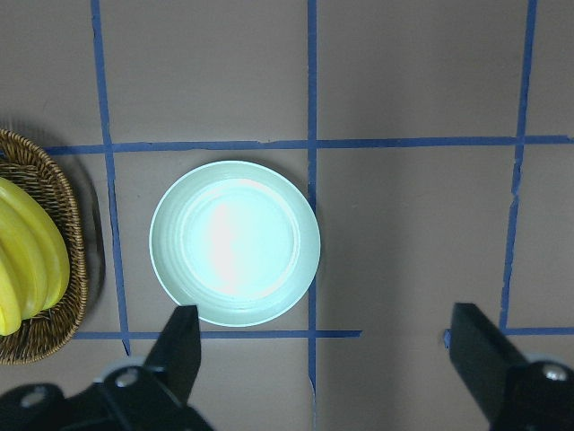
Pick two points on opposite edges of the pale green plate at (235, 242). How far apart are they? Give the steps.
Physical size ≈ 19.7 cm
Opposite edges: (163, 197), (307, 289)
Size in pixels = √((307 - 163)² + (289 - 197)²) = 171 px
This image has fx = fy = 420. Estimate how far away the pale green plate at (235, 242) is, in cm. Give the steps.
Distance from the camera = focal length · physical size / size in pixels = 420 · 19.7 / 171 = 48.4 cm
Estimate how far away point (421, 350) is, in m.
0.531
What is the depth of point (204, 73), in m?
0.466
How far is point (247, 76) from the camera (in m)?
0.466
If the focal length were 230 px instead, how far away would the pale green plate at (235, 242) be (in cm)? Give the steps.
Distance from the camera = focal length · physical size / size in pixels = 230 · 19.7 / 171 = 26.5 cm
